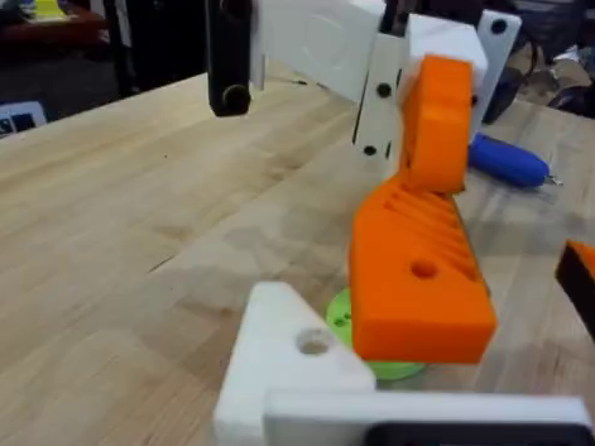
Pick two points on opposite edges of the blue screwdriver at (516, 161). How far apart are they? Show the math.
True size ≈ 4.6 cm
Edges: (508, 182), (522, 148)
Size in pixels = √((522 − 508)² + (182 − 148)²) = 37 px
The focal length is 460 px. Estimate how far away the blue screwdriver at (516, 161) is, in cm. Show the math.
Distance = focal length × true size / size in pixels = 460 × 4.6 / 37 = 57.2 cm
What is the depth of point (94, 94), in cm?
272.7
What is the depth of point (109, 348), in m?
0.33
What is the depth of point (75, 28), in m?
1.31
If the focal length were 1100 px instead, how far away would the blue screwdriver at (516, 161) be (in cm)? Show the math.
Distance = focal length × true size / size in pixels = 1100 × 4.6 / 37 = 136.8 cm
